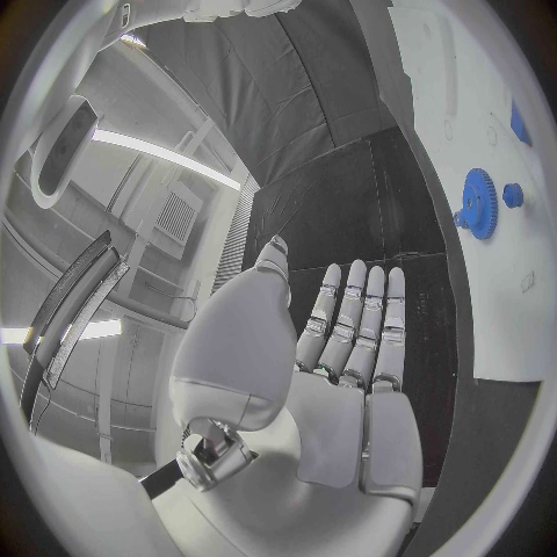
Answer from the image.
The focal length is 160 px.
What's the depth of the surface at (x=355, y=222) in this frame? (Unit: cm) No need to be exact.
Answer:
Close to 73 cm.
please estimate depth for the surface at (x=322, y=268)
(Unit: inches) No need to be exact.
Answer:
Depth: 31 in.
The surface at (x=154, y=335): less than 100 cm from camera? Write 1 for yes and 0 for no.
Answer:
0
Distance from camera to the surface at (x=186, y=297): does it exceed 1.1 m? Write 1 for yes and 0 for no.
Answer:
1
